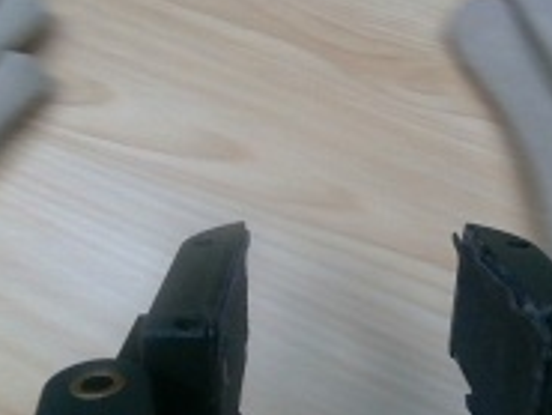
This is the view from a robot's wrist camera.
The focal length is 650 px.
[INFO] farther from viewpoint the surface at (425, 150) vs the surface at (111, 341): surface at (425, 150)
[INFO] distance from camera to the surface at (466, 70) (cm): 22.5
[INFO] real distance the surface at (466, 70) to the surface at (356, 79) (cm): 3.9
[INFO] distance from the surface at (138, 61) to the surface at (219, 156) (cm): 4.9
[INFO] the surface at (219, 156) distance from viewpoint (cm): 19.8
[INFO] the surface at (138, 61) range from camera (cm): 22.1
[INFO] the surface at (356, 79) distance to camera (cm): 22.0
